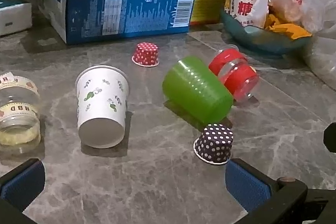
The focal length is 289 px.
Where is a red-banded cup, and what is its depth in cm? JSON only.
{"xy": [234, 72], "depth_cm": 41.9}
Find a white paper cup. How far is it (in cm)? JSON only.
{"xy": [101, 108], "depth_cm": 30.0}
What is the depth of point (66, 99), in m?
0.39
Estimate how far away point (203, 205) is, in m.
0.27
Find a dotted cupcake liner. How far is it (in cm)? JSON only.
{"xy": [213, 143], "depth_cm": 31.3}
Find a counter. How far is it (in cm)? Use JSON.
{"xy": [134, 191], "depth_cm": 27.8}
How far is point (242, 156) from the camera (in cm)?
33.5
